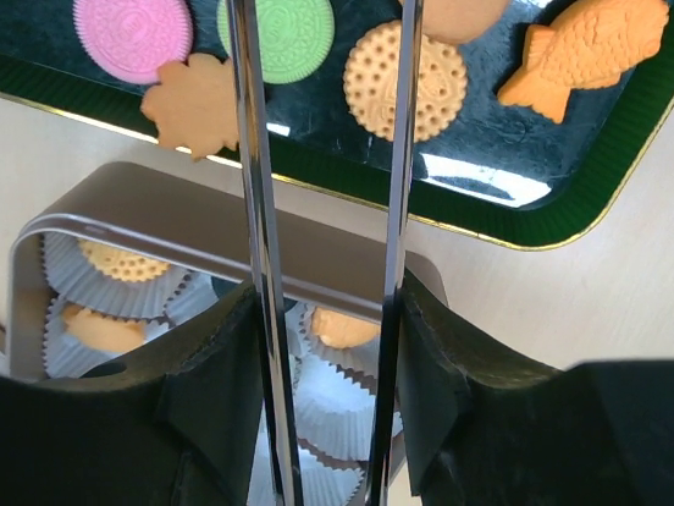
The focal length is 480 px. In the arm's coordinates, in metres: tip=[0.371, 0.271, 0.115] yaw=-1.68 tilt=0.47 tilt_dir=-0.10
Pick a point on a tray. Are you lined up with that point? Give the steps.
Tray: pixel (513, 179)
Where the gripper would land: (337, 204)
Gap right in the picture ~ 0.080 m
Gap up in the picture ~ 0.004 m
Picture right, in the arm's axes = (cos(yaw), sin(yaw)) = (cos(-1.68), sin(-1.68)) = (-0.109, -0.994)
Picture up, in the arm's axes = (-sin(yaw), cos(yaw)) = (0.994, -0.109)
Move = gap right * picture right + gap up * picture up = 0.080 * (-0.109, -0.994) + 0.004 * (0.994, -0.109) = (-0.005, -0.080) m
Target = tip + move = (0.371, 0.271) + (-0.005, -0.080) = (0.366, 0.191) m
Length of the move = sqrt((-0.005)**2 + (-0.080)**2) = 0.080 m
Lined up (within 0.02 m)? 0.080 >= 0.02, so no
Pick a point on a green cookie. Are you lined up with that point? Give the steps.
Green cookie: pixel (296, 26)
Where the gripper would land: (337, 204)
Gap right in the picture ~ -0.015 m
Gap up in the picture ~ 0.071 m
Picture right, in the arm's axes = (cos(yaw), sin(yaw)) = (cos(-1.68), sin(-1.68)) = (-0.109, -0.994)
Picture up, in the arm's axes = (-sin(yaw), cos(yaw)) = (0.994, -0.109)
Move = gap right * picture right + gap up * picture up = -0.015 * (-0.109, -0.994) + 0.071 * (0.994, -0.109) = (0.072, 0.007) m
Target = tip + move = (0.371, 0.271) + (0.072, 0.007) = (0.443, 0.278) m
Length of the move = sqrt(0.072**2 + 0.007**2) = 0.072 m
Lined up (within 0.02 m)? 0.072 >= 0.02, so no
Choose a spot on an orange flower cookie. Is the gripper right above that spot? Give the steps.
Orange flower cookie: pixel (611, 29)
Where the gripper would land: (337, 204)
Gap right in the picture ~ 0.103 m
Gap up in the picture ~ 0.069 m
Picture right, in the arm's axes = (cos(yaw), sin(yaw)) = (cos(-1.68), sin(-1.68)) = (-0.109, -0.994)
Picture up, in the arm's axes = (-sin(yaw), cos(yaw)) = (0.994, -0.109)
Move = gap right * picture right + gap up * picture up = 0.103 * (-0.109, -0.994) + 0.069 * (0.994, -0.109) = (0.057, -0.110) m
Target = tip + move = (0.371, 0.271) + (0.057, -0.110) = (0.428, 0.161) m
Length of the move = sqrt(0.057**2 + (-0.110)**2) = 0.124 m
Lined up (within 0.02 m)? 0.124 >= 0.02, so no
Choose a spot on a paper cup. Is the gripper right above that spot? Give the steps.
Paper cup: pixel (71, 274)
Where the gripper would land: (337, 204)
Gap right in the picture ~ -0.128 m
Gap up in the picture ~ -0.036 m
Picture right, in the arm's axes = (cos(yaw), sin(yaw)) = (cos(-1.68), sin(-1.68)) = (-0.109, -0.994)
Picture up, in the arm's axes = (-sin(yaw), cos(yaw)) = (0.994, -0.109)
Move = gap right * picture right + gap up * picture up = -0.128 * (-0.109, -0.994) + (-0.036) * (0.994, -0.109) = (-0.022, 0.131) m
Target = tip + move = (0.371, 0.271) + (-0.022, 0.131) = (0.349, 0.402) m
Length of the move = sqrt((-0.022)**2 + 0.131**2) = 0.133 m
Lined up (within 0.02 m)? 0.133 >= 0.02, so no
